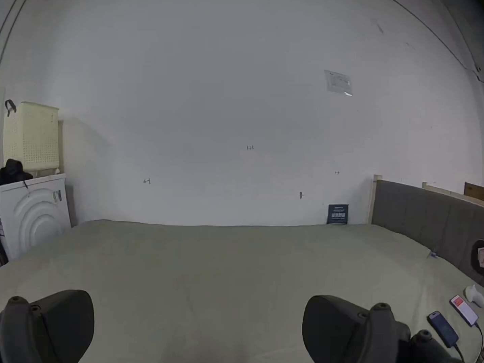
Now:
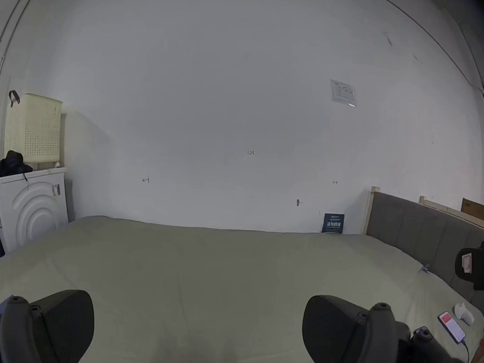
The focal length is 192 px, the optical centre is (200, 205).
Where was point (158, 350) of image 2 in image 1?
[164, 350]
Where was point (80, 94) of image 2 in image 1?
[76, 100]
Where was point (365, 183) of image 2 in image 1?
[366, 172]
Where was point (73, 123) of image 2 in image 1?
[71, 129]
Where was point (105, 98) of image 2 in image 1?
[102, 102]
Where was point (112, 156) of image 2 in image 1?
[111, 160]
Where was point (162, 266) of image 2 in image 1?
[166, 265]
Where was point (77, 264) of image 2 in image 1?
[80, 267]
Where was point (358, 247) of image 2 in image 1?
[363, 236]
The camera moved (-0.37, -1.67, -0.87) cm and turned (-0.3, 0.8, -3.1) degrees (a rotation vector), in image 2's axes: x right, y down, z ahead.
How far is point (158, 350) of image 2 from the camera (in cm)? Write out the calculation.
Same point in image 1: (164, 350)
Lens distortion: too large to triangulate
Depth ≈ 32.8 cm
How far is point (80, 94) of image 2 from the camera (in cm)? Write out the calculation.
Same point in image 1: (76, 100)
Lens distortion: too large to triangulate
Depth ≈ 108.9 cm
